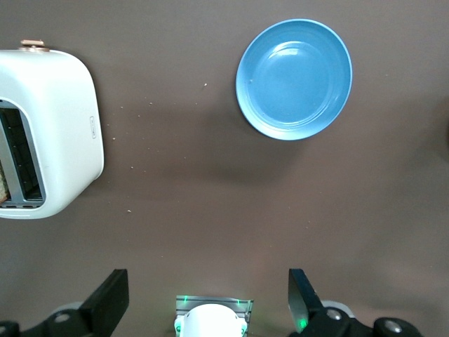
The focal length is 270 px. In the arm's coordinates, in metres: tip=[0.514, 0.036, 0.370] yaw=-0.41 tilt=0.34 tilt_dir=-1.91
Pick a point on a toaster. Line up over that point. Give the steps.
Toaster: at (52, 156)
Going straight down, the gripper lands at: (214, 120)
Offset right in the picture: about -0.212 m
Offset up in the picture: about 0.001 m
Picture right, in the arm's axes = (cos(yaw), sin(yaw)) = (cos(-0.41), sin(-0.41)) = (0.917, -0.399)
Picture up, in the arm's axes = (-sin(yaw), cos(yaw)) = (0.399, 0.917)
Move = offset right * picture right + offset up * picture up = -0.212 * (0.917, -0.399) + 0.001 * (0.399, 0.917) = (-0.194, 0.086) m
Goal = tip + move = (0.514, 0.036) + (-0.194, 0.086) = (0.320, 0.122) m
Distance to move = sqrt((-0.194)^2 + 0.086^2) = 0.212 m
Lined up already (within 0.02 m)? 0.212 >= 0.02, so no
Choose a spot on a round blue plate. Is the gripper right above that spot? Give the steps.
Round blue plate: at (293, 82)
Going straight down, the gripper lands at: (214, 120)
Offset right in the picture: about 0.141 m
Offset up in the picture: about 0.066 m
Picture right, in the arm's axes = (cos(yaw), sin(yaw)) = (cos(-0.41), sin(-0.41)) = (0.917, -0.399)
Picture up, in the arm's axes = (-sin(yaw), cos(yaw)) = (0.399, 0.917)
Move = offset right * picture right + offset up * picture up = 0.141 * (0.917, -0.399) + 0.066 * (0.399, 0.917) = (0.156, 0.004) m
Goal = tip + move = (0.514, 0.036) + (0.156, 0.004) = (0.670, 0.040) m
Distance to move = sqrt(0.156^2 + 0.004^2) = 0.156 m
Lined up (within 0.02 m)? 0.156 >= 0.02, so no
